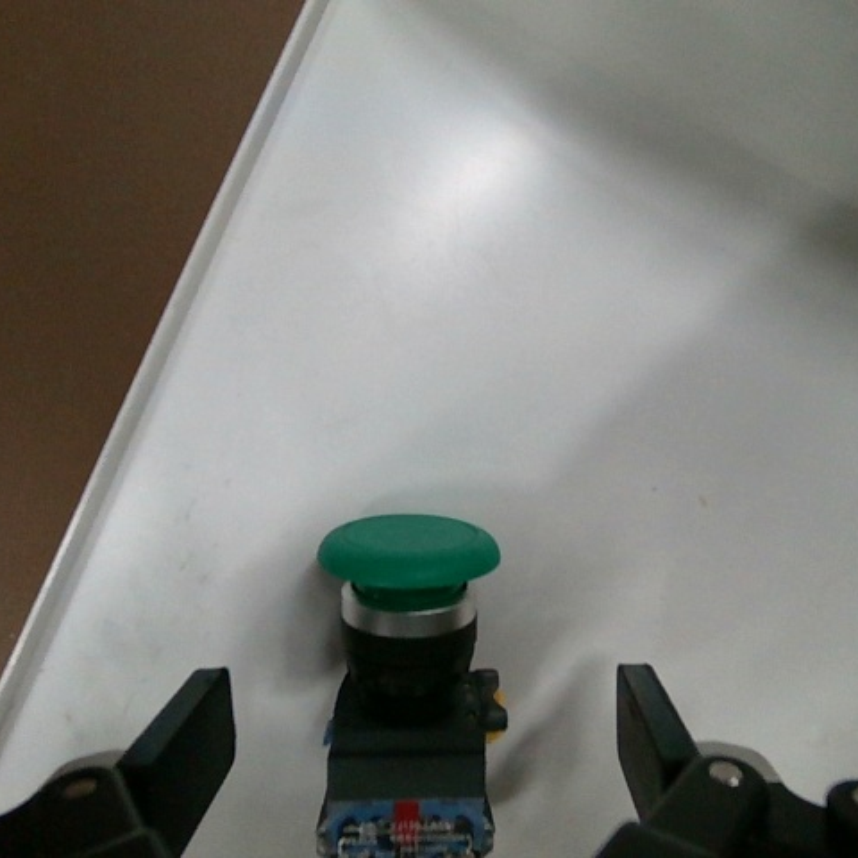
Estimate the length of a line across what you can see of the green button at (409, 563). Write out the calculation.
True size ≈ 3.5 cm
Endpoints: (320, 563), (497, 563)
Size in pixels = 497 − 320 = 177 px
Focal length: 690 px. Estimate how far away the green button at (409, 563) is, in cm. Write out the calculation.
Depth = focal length × true size ÷ size in pixels = 690 × 3.5 ÷ 177 = 13.6 cm
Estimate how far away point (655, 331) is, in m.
0.17
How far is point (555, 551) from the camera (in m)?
0.17
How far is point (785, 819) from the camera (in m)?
0.10
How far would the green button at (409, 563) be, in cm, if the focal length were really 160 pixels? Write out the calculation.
Depth = focal length × true size ÷ size in pixels = 160 × 3.5 ÷ 177 = 3.2 cm
